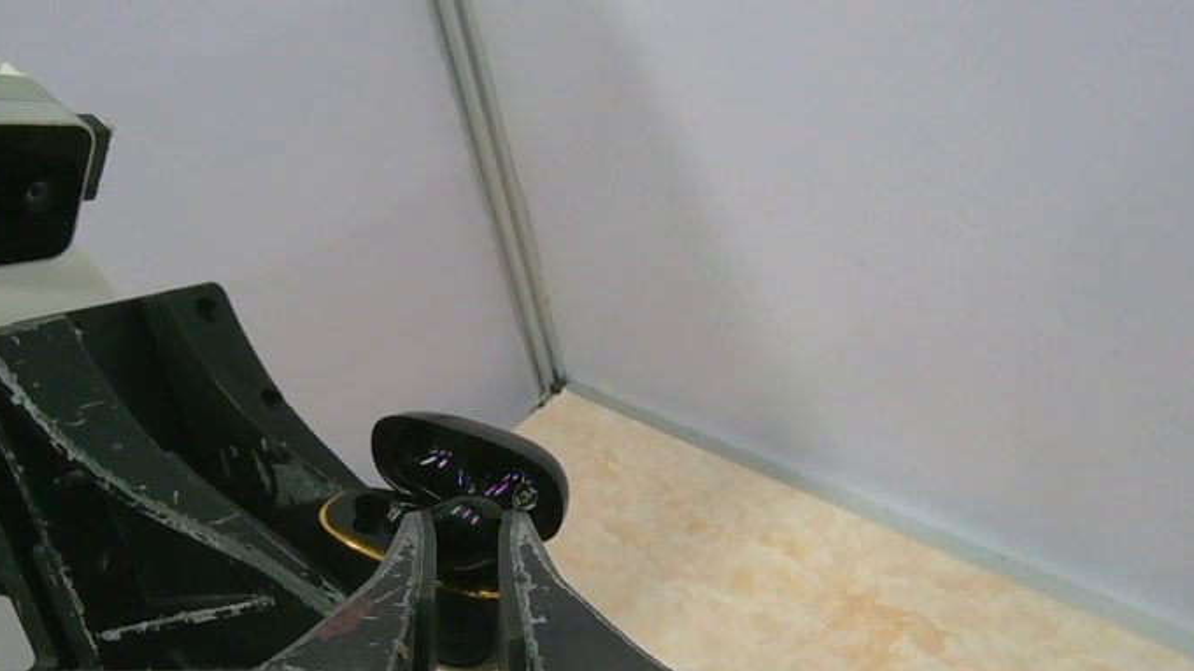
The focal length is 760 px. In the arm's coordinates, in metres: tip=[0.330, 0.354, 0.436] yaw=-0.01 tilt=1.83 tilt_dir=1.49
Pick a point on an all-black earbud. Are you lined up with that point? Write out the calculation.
All-black earbud: at (467, 515)
Spot straight below the gripper: (476, 530)
Error right in the image: about -0.001 m
Error up in the image: about 0.000 m
Image right, in the arm's axes = (cos(yaw), sin(yaw)) = (cos(-0.01), sin(-0.01)) = (1.000, -0.010)
Image up, in the arm's axes = (-sin(yaw), cos(yaw)) = (0.010, 1.000)
Move = error right * image right + error up * image up = -0.001 * (1.000, -0.010) + 0.000 * (0.010, 1.000) = (-0.001, 0.000) m
New position = tip + move = (0.330, 0.354) + (-0.001, 0.000) = (0.329, 0.354) m
Distance to move = sqrt((-0.001)^2 + 0.000^2) = 0.001 m
Lined up (within 0.02 m)? 0.001 < 0.02, so yes
